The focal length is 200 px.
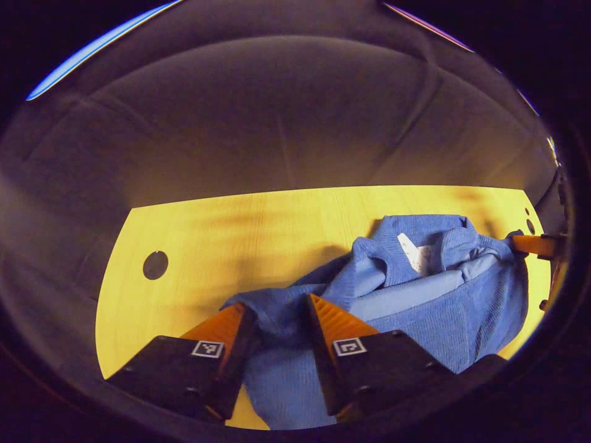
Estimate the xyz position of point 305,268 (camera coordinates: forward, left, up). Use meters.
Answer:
(0.252, -0.013, -0.070)

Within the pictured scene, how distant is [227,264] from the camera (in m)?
0.26

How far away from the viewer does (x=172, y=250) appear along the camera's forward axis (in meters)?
0.27

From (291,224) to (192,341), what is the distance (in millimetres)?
231

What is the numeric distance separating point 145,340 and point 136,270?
14.6 centimetres

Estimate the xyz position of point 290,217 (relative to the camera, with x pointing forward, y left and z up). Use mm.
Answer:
(287, 8, 7)

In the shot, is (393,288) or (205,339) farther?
(393,288)

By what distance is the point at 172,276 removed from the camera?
0.823 feet

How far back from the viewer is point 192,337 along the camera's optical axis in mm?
71

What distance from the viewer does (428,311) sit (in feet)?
0.51

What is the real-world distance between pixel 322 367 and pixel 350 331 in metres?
0.03

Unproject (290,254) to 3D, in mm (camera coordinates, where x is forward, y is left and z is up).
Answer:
(263, 6, -51)

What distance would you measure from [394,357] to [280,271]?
0.21m

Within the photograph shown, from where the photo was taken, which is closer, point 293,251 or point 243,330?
point 243,330

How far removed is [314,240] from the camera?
0.27m

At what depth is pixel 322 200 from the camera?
296 mm

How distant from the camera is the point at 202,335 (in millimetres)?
76

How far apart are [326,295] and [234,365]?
3.64 inches

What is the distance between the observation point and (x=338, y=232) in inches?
10.78

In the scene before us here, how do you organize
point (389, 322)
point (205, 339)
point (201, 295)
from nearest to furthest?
point (205, 339) < point (389, 322) < point (201, 295)

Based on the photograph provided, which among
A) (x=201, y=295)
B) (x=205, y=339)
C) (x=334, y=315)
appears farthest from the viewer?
(x=201, y=295)

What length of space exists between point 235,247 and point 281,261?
0.235 ft

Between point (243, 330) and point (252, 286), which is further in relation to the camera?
point (252, 286)
